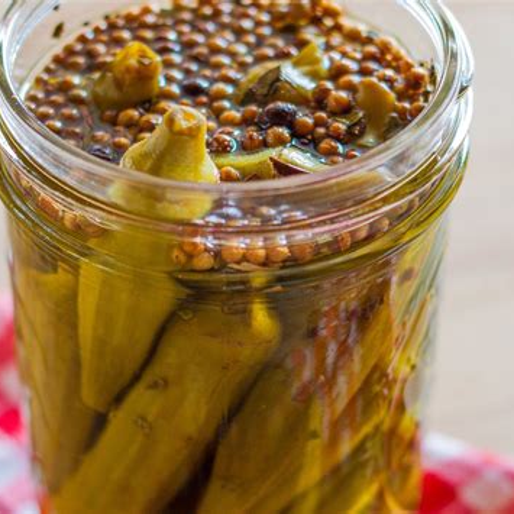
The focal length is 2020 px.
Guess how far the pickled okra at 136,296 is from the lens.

0.324 m

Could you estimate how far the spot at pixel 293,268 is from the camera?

0.315 m

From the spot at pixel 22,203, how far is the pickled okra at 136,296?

0.025 m

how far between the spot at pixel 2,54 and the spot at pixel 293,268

0.061 m

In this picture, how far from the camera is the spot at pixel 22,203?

0.331 m

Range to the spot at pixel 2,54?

0.332 m

